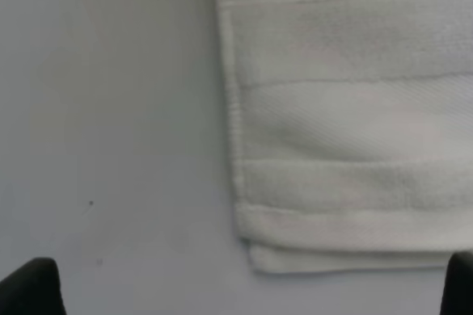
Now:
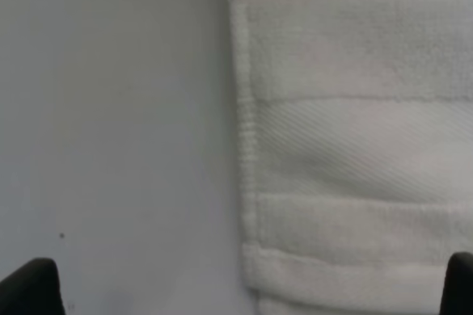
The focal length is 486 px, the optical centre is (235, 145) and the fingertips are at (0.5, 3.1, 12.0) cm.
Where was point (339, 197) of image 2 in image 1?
[308, 160]
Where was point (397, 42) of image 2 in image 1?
[348, 36]
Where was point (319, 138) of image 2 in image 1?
[290, 113]
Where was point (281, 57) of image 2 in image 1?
[259, 51]
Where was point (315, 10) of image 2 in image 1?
[284, 13]
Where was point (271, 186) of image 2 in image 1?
[254, 153]
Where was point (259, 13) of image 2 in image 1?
[241, 18]
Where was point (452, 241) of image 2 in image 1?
[397, 190]
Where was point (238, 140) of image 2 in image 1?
[226, 118]
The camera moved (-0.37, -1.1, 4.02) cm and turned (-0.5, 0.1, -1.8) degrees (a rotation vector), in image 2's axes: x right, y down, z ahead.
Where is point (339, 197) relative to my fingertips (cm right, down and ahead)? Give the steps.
Same point in image 1: (308, 160)
Lens distortion: small
With the camera's turn undone = (308, 160) rotated by (0.5, -0.1, 1.8) degrees = (307, 158)
Disparity in y = 158 - 197 = -39 px
Pixels from centre = 158 - 145 = 13 px
Depth = (focal length × move down - pixels from centre × move ahead) / disparity = (486 × (-1.1) - 13 × 4.02) / (-39) = (-534.6 - 52.26) / (-39) = -586.86 / (-39) = 15.0 cm
Right of the camera = (x - centre x) × depth / focal length = (339 - 235) × 15.0 / 486 = 3.2 cm
Down from the camera = (y - centre y) × depth / focal length = (197 - 145) × 15.0 / 486 = 1.6 cm
From the fingertips = (right, down, depth) - fingertips = (3.2, 1.6, 15.0) - (0.5, 3.1, 12.0) = (2.7, -1.5, 3.0) cm
Between the fingers? no
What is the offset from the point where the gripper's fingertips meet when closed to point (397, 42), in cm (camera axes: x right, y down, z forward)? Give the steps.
Same point in image 1: (348, 36)
Lens distortion: small
With the camera's turn undone = (348, 36) rotated by (0.5, -0.1, 1.8) degrees = (351, 35)
Disparity in x = 351 - 397 = -46 px
Pixels from centre = 351 - 235 = 116 px
Depth = (focal length × move right - pixels from centre × move ahead) / disparity = (486 × (-0.37) - 116 × 4.02) / (-46) = (-179.82 - 466.32) / (-46) = -646.14 / (-46) = 14.0 cm
Right of the camera = (x - centre x) × depth / focal length = (397 - 235) × 14.0 / 486 = 4.7 cm
Down from the camera = (y - centre y) × depth / focal length = (42 - 145) × 14.0 / 486 = -3.0 cm
From the fingertips = (right, down, depth) - fingertips = (4.7, -3.0, 14.0) - (0.5, 3.1, 12.0) = (4.2, -6.1, 2.0) cm
Between the fingers? no
